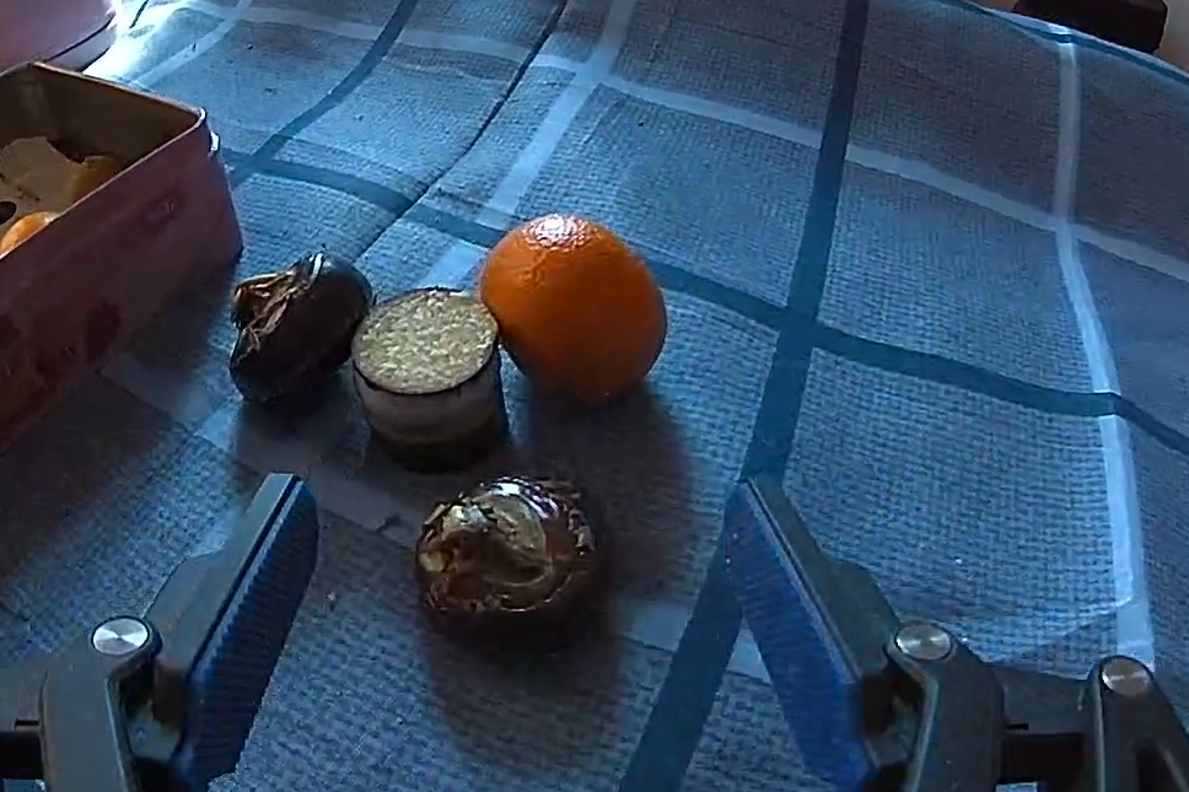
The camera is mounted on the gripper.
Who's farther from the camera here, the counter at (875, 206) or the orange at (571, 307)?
The farther one is the counter.

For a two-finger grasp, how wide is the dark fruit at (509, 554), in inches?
I'd estimate 1.4 inches.

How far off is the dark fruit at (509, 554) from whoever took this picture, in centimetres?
13.4 centimetres from the camera.

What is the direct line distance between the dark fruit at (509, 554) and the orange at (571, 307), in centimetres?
They're about 5.8 centimetres apart.

